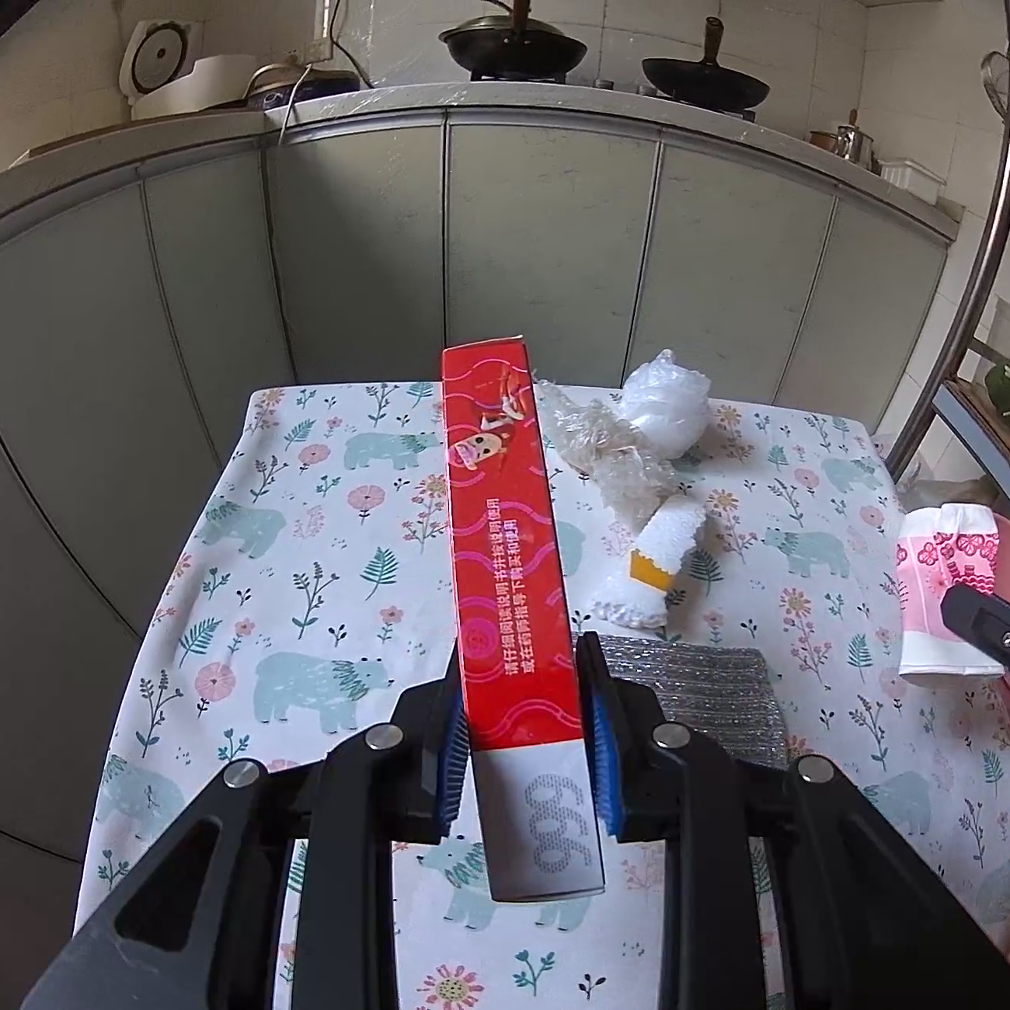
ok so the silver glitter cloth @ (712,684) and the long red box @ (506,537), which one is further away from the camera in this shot the silver glitter cloth
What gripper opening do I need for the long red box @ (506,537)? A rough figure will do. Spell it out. two centimetres
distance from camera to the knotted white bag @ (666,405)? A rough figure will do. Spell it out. twenty-eight centimetres
